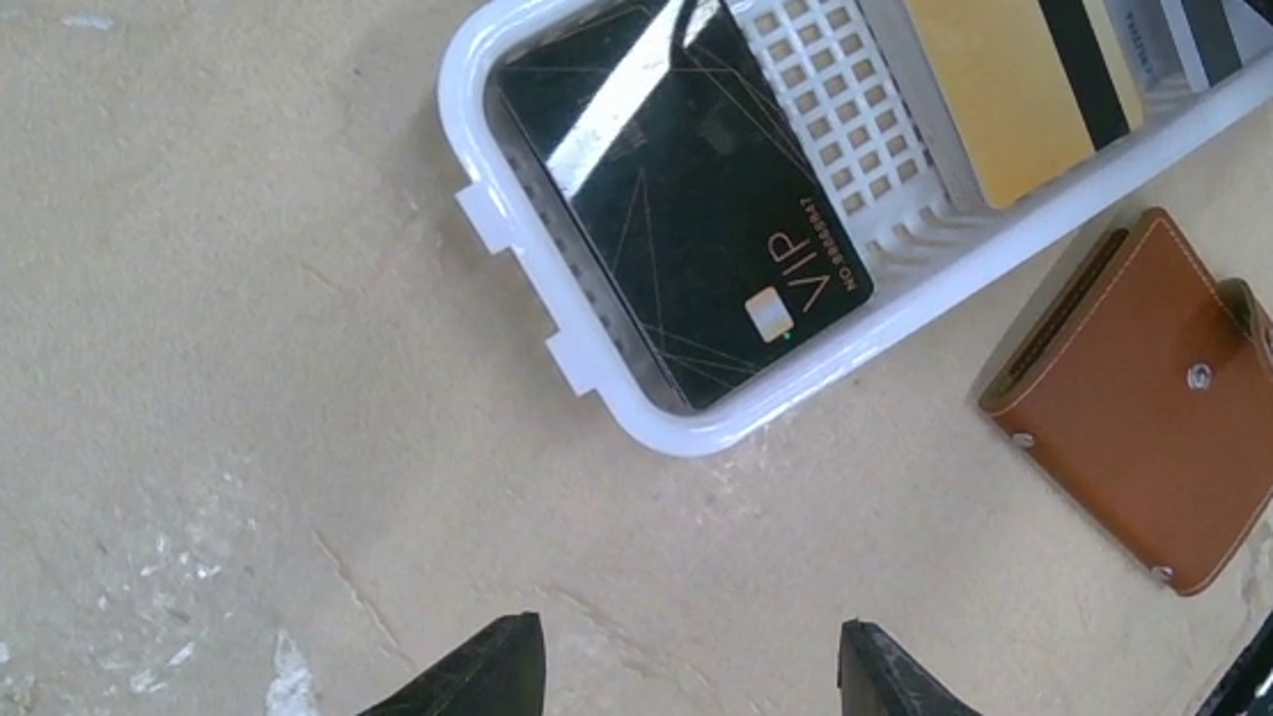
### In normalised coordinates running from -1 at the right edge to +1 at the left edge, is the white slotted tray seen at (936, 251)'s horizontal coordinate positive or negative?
negative

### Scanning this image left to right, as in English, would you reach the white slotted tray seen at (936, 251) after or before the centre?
after

